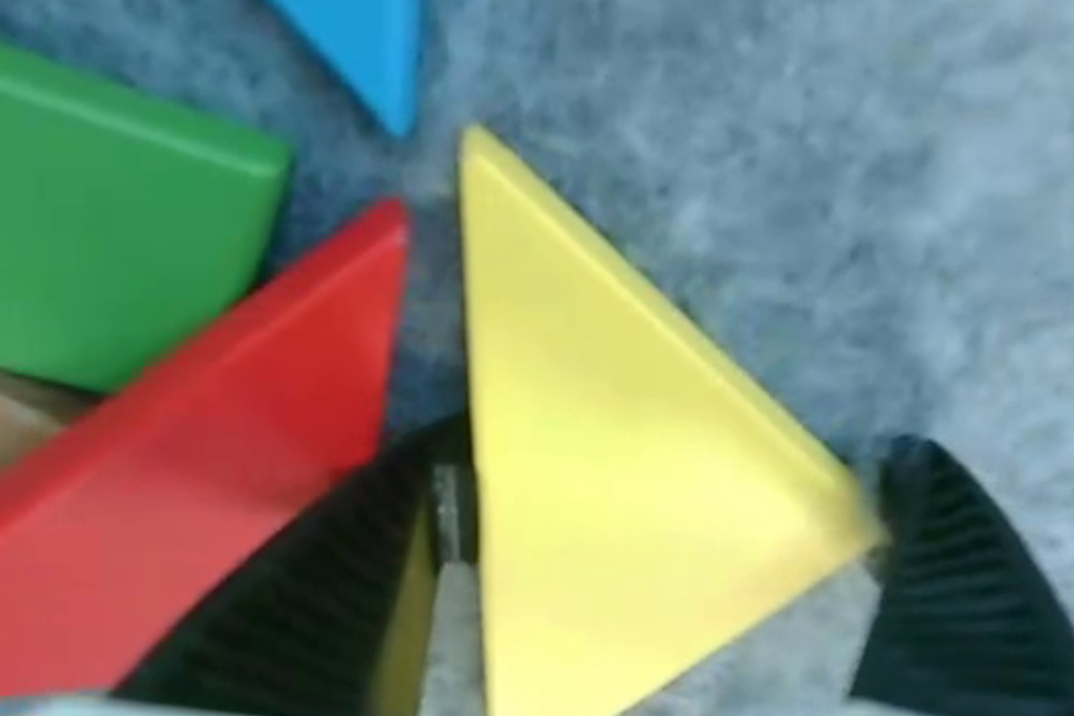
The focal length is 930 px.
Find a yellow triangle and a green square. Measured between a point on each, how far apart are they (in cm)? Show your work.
Yellow triangle: pixel (659, 509), depth ≈ 10.6 cm
Green square: pixel (89, 217), depth ≈ 9.3 cm
Gap across the image ≈ 6.7 cm
Depth gap = 10.6 - 9.3 = 1.3 cm
Distance = sqrt(gap across the image^2 + depth gap^2) = sqrt(6.7^2 + 1.3^2) = 6.8 cm
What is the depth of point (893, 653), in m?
0.085
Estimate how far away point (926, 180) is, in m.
0.094
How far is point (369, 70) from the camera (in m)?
0.085
